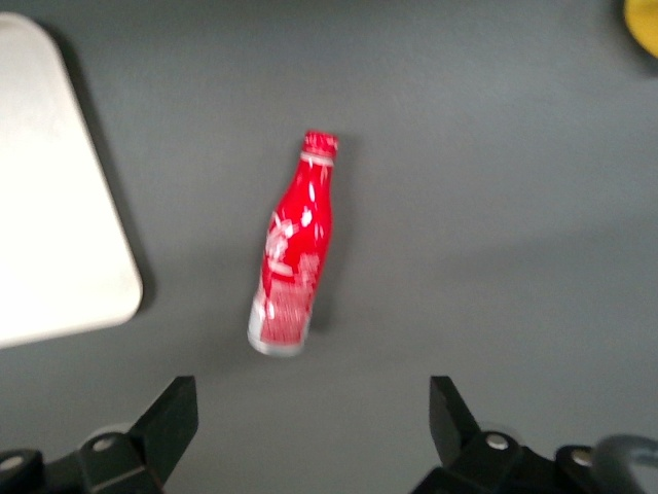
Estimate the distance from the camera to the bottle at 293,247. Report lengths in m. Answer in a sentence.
The camera is separated from the bottle at 293,247 by 0.313 metres.

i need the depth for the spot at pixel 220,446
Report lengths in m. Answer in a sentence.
The estimated depth of the spot at pixel 220,446 from the camera is 0.419 metres.

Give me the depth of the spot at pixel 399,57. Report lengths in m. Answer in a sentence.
From the lens, the spot at pixel 399,57 is about 0.328 metres away.

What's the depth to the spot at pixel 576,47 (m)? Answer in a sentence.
The spot at pixel 576,47 has a depth from the camera of 0.326 metres.

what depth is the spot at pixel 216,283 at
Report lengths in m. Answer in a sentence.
Measured from the camera, the spot at pixel 216,283 is 0.376 metres away.

